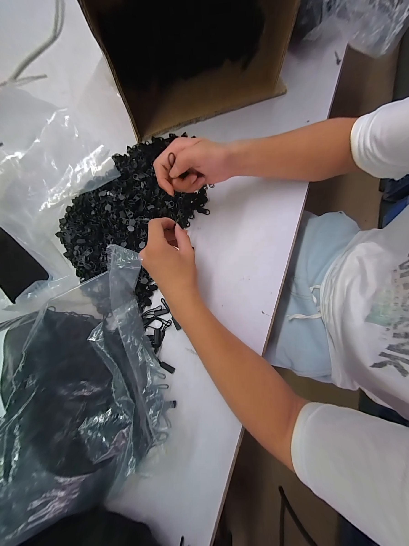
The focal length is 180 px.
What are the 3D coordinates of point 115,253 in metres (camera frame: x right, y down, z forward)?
(-0.112, -0.025, 0.226)

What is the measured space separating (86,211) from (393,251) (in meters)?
0.54

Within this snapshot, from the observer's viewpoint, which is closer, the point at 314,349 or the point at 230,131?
the point at 314,349

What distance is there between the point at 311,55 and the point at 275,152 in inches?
14.36

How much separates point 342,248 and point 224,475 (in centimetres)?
45.1

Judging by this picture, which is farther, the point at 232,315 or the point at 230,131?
the point at 230,131

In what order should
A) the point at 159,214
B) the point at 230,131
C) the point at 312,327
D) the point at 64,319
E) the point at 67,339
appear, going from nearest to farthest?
1. the point at 67,339
2. the point at 64,319
3. the point at 159,214
4. the point at 312,327
5. the point at 230,131

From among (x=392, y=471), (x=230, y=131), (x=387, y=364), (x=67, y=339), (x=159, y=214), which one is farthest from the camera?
(x=230, y=131)

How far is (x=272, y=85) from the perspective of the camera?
1.171 feet

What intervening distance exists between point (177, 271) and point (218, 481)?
0.30 meters

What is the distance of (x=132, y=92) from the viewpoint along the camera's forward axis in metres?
0.41

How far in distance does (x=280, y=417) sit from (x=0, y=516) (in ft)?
1.02

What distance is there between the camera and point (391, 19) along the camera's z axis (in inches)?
14.56

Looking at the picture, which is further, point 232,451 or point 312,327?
point 312,327

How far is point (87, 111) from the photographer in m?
0.41

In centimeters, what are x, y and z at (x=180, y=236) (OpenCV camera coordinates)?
(-3.5, -5.3, 26.2)

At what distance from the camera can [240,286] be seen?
0.31 meters

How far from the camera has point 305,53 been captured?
0.40 m

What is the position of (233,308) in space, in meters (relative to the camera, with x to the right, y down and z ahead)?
(0.049, 0.060, 0.307)

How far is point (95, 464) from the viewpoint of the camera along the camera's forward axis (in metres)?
0.22

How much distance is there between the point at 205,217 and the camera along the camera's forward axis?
13.44 inches

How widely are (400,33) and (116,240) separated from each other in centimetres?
70.0

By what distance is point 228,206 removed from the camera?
1.137ft
